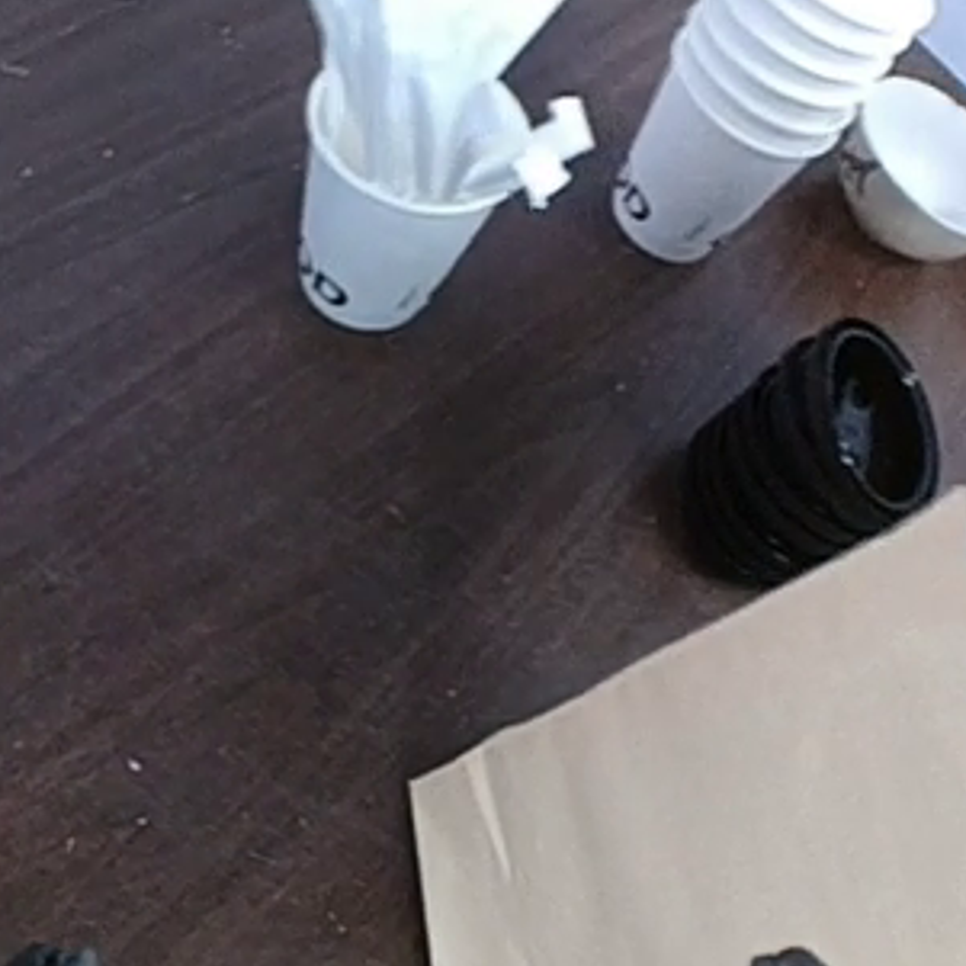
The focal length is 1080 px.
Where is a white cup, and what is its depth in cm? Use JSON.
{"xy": [694, 181], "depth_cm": 49.1}
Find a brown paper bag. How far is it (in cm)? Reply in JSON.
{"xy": [797, 775], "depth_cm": 21.6}
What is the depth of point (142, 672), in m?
0.402
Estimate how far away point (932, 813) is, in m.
0.178
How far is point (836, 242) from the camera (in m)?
0.594
